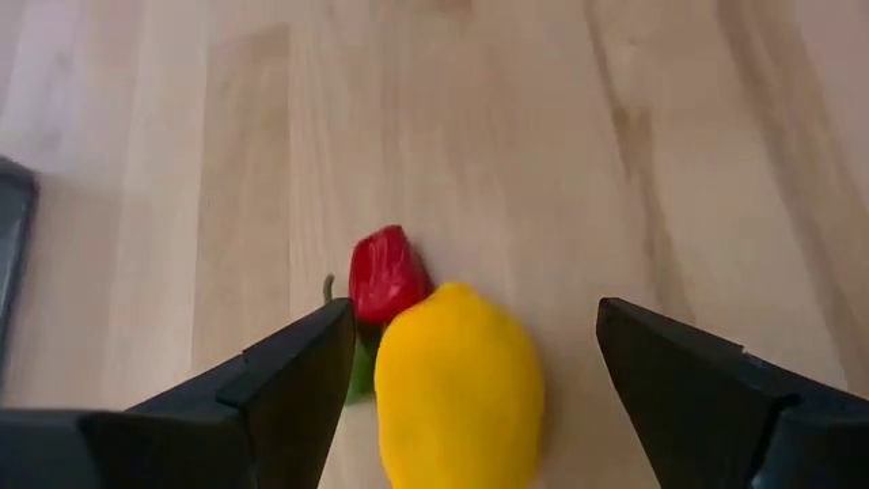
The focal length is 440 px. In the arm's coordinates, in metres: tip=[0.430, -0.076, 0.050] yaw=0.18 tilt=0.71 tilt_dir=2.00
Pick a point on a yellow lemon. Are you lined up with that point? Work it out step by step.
Yellow lemon: at (456, 371)
Spot straight below the gripper: (484, 332)
Gap right in the picture: about -0.007 m
Gap up in the picture: about -0.011 m
Picture right, in the arm's axes = (cos(yaw), sin(yaw)) = (cos(0.18), sin(0.18)) = (0.984, 0.179)
Picture up, in the arm's axes = (-sin(yaw), cos(yaw)) = (-0.179, 0.984)
Move = gap right * picture right + gap up * picture up = -0.007 * (0.984, 0.179) + (-0.011) * (-0.179, 0.984) = (-0.005, -0.012) m
Goal = tip + move = (0.430, -0.076) + (-0.005, -0.012) = (0.425, -0.088) m
Length of the move = sqrt((-0.005)^2 + (-0.012)^2) = 0.013 m
Lined up (within 0.02 m)? 0.013 < 0.02, so yes
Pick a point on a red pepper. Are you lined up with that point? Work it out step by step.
Red pepper: at (390, 285)
Spot straight below the gripper: (484, 332)
Gap right in the picture: about -0.033 m
Gap up in the picture: about 0.019 m
Picture right, in the arm's axes = (cos(yaw), sin(yaw)) = (cos(0.18), sin(0.18)) = (0.984, 0.179)
Picture up, in the arm's axes = (-sin(yaw), cos(yaw)) = (-0.179, 0.984)
Move = gap right * picture right + gap up * picture up = -0.033 * (0.984, 0.179) + 0.019 * (-0.179, 0.984) = (-0.036, 0.013) m
Goal = tip + move = (0.430, -0.076) + (-0.036, 0.013) = (0.394, -0.063) m
Length of the move = sqrt((-0.036)^2 + 0.013^2) = 0.038 m
Lined up (within 0.02 m)? 0.038 >= 0.02, so no
